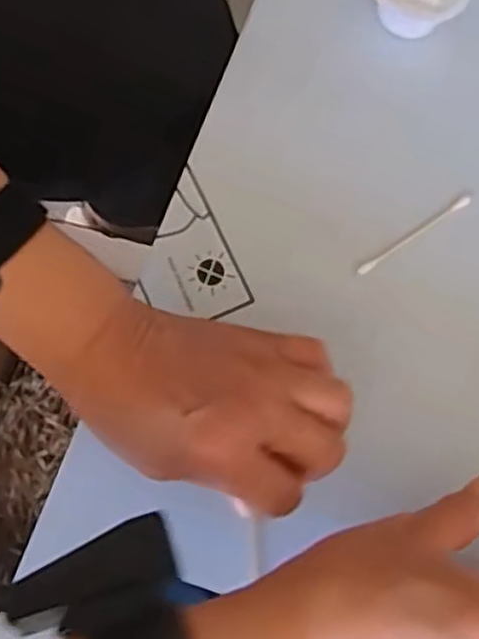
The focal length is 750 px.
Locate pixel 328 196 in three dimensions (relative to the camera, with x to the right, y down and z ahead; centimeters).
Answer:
(4.8, -6.6, 40.8)

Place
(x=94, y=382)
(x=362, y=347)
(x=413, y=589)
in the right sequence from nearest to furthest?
(x=413, y=589) → (x=94, y=382) → (x=362, y=347)

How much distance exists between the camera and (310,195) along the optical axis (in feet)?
1.337

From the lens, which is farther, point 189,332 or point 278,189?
point 278,189

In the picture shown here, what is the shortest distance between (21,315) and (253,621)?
0.150 m

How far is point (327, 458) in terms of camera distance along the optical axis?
33.1 centimetres

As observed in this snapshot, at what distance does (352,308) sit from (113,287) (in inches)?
4.99

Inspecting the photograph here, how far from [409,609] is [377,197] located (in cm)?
21.6

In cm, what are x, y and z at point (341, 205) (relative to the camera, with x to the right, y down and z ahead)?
(5.5, -6.1, 40.6)

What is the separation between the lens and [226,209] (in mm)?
400

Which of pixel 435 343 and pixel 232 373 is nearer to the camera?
pixel 232 373

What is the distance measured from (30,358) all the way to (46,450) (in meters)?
0.448

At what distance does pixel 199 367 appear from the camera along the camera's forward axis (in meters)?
0.317

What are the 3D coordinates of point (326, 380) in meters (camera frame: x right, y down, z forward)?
(0.038, 0.027, 0.331)

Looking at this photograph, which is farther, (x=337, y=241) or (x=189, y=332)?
(x=337, y=241)

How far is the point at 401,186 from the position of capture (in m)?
0.408

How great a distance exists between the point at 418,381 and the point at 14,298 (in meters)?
0.201

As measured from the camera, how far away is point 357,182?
410 mm

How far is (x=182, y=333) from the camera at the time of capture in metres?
0.336

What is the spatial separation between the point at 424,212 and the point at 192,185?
0.407 ft

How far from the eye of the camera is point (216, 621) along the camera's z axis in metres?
0.267

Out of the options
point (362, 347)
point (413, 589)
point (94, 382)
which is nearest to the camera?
point (413, 589)

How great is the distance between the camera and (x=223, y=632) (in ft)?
0.867
